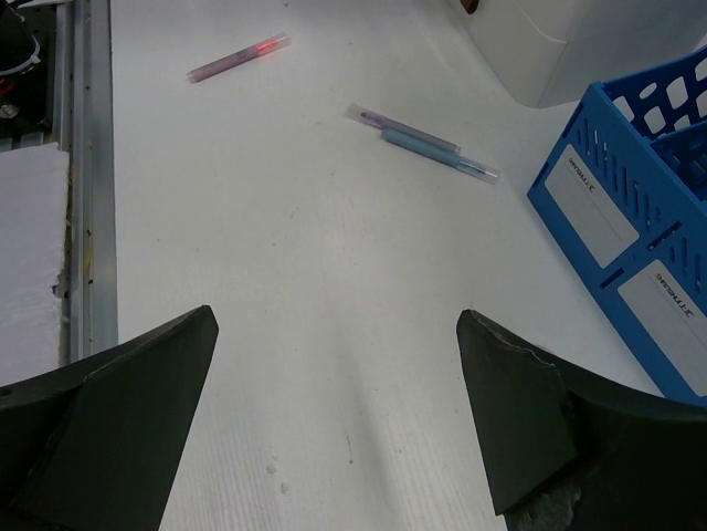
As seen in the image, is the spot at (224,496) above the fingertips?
No.
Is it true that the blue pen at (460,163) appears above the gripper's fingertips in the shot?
Yes.
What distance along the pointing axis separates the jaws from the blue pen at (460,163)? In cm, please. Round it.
25 cm.
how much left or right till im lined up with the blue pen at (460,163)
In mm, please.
104 mm right.
